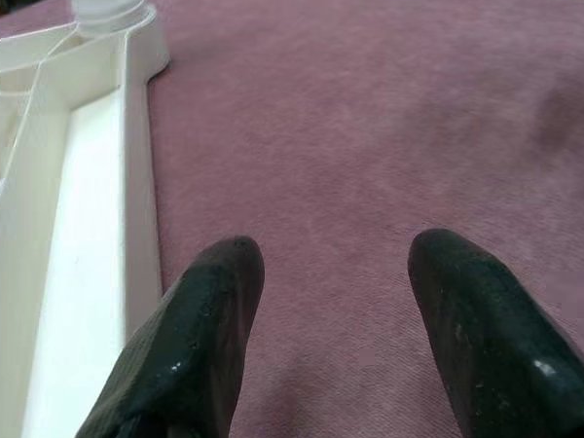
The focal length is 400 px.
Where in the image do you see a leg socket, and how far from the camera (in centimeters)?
(110,6), 25.9 centimeters

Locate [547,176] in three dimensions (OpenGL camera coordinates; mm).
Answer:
(133, 22, -201)

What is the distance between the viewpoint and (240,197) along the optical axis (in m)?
0.220

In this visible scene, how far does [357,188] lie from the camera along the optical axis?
0.211 metres

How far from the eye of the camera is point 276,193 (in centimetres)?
21.7

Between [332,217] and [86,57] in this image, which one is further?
[86,57]

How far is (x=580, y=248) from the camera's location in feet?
0.559

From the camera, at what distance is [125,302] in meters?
0.153

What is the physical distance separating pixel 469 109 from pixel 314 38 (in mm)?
155

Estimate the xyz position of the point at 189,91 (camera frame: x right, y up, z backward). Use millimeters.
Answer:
(-78, 98, -306)

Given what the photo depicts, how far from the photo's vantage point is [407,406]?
133 millimetres

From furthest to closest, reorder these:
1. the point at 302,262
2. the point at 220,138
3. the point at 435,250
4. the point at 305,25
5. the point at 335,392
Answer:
the point at 305,25
the point at 220,138
the point at 302,262
the point at 335,392
the point at 435,250

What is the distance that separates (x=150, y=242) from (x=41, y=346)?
6.3 cm

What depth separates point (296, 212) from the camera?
0.206m

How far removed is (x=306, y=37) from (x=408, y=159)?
0.179 meters

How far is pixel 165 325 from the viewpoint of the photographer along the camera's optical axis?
2.41 inches

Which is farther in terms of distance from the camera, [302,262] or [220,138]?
[220,138]

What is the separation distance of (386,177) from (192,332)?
17.3 centimetres
